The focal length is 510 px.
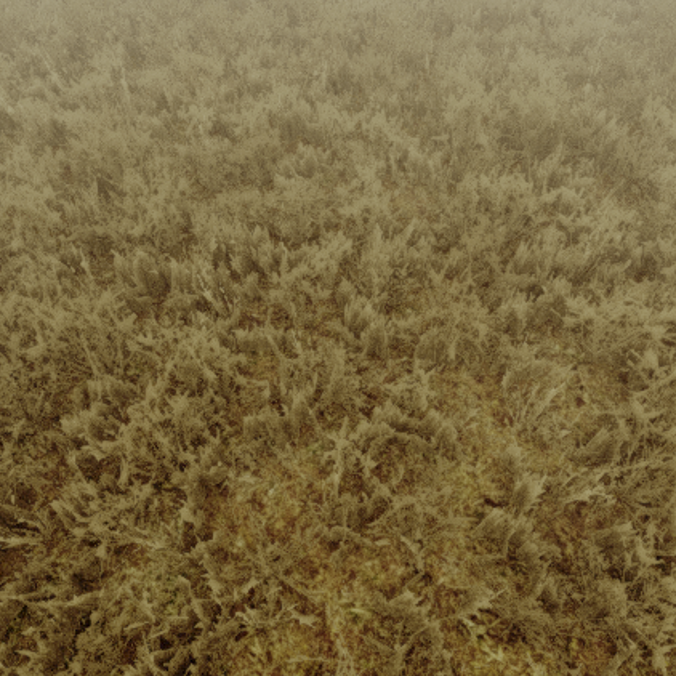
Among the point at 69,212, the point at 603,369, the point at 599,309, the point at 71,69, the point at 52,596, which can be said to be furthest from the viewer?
the point at 71,69

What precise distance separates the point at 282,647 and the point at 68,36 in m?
6.82

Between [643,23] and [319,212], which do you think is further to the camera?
[643,23]

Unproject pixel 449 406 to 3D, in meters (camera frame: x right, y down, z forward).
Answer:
(0.74, 0.45, 3.43)

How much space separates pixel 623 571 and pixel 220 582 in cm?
209

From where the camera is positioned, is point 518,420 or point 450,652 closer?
point 450,652

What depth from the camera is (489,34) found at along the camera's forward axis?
5804 millimetres

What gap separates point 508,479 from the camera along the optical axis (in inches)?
123

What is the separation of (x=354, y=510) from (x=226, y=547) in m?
0.78

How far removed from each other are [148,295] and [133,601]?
2186 mm

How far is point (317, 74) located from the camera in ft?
17.6

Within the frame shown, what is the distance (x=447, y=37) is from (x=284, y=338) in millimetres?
4330

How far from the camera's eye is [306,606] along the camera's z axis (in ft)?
9.02

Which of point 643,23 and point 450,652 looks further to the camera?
point 643,23

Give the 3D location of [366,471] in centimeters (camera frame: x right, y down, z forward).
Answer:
(15, 75, 289)

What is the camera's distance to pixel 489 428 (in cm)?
333

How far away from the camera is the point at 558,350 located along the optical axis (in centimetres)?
368

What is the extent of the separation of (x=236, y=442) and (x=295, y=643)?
3.92 feet

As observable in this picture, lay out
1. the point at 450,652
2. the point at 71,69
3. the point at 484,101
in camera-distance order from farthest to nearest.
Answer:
the point at 71,69, the point at 484,101, the point at 450,652

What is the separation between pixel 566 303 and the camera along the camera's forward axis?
334 centimetres

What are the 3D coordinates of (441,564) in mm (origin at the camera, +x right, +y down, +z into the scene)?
(561, 1239, 2814)

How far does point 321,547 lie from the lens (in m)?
2.92

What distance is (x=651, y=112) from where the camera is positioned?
4.58 m
